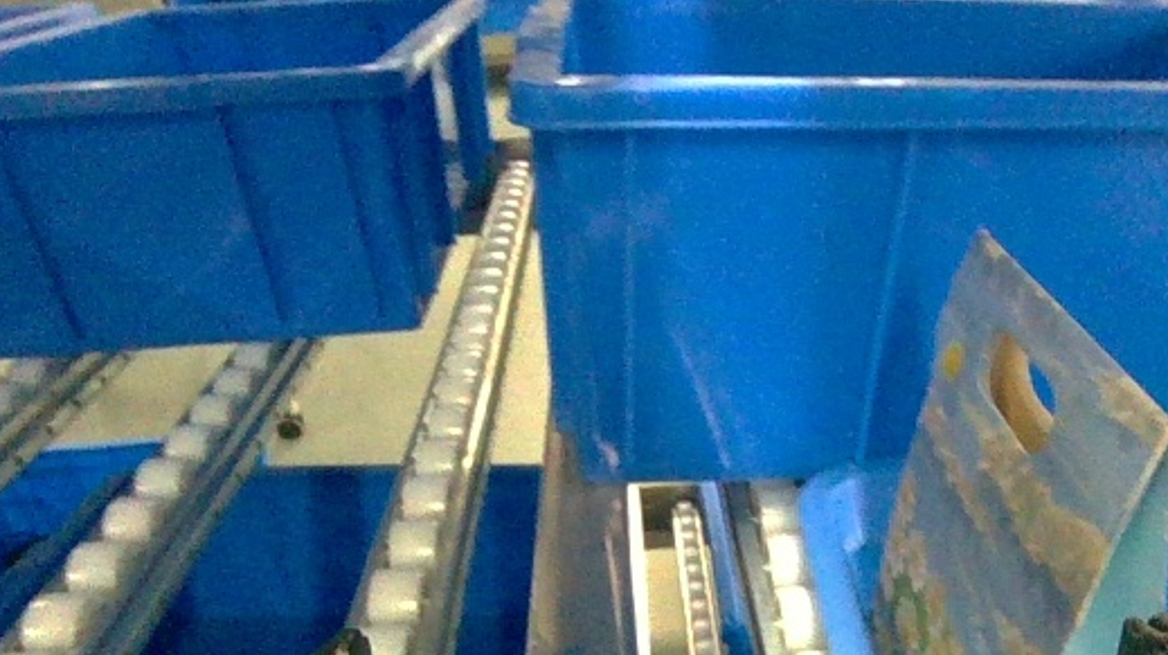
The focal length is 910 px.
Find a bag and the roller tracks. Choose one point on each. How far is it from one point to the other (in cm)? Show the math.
Bag: pixel (1018, 593), depth: about 22.8 cm
Roller tracks: pixel (457, 458), depth: about 48.6 cm
Offset across the image: about 20.8 cm
Depth offset = 48.6 - 22.8 = 25.8 cm
Distance = sqrt(offset across the image^2 + depth offset^2) = sqrt(20.8^2 + 25.8^2) = 33.1 cm
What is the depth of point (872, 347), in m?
0.369
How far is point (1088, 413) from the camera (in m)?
0.204
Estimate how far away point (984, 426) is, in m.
0.252
